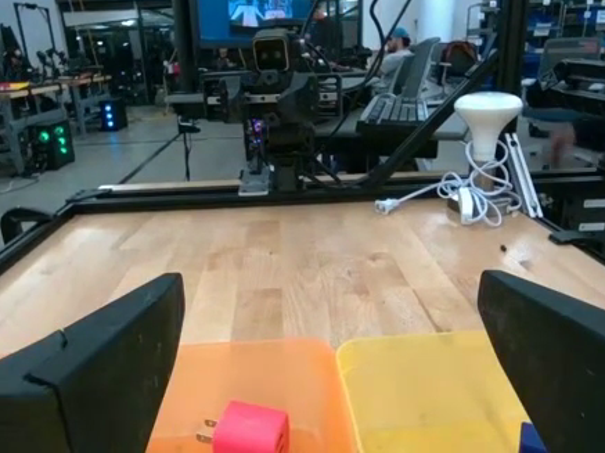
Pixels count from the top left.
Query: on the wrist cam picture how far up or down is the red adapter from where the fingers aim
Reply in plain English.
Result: About 6.2 inches down.
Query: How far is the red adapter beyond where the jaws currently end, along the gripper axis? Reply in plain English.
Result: 4.2 inches ahead.
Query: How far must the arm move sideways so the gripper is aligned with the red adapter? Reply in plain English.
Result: For the red adapter: 1.3 inches to the left.
